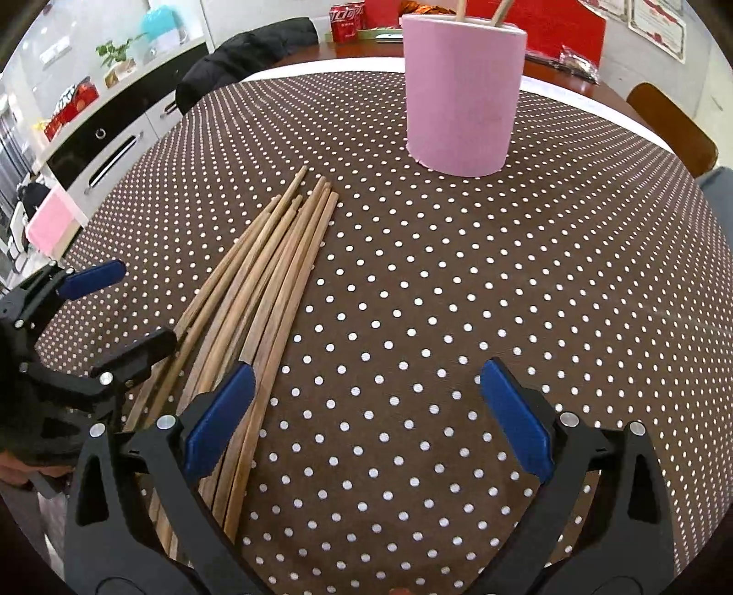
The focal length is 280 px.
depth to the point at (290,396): 12 cm
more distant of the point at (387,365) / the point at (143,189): the point at (143,189)
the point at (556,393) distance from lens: 10 cm
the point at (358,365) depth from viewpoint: 12 cm
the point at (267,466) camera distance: 10 cm
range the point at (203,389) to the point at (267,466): 5 cm
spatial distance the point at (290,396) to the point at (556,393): 12 cm
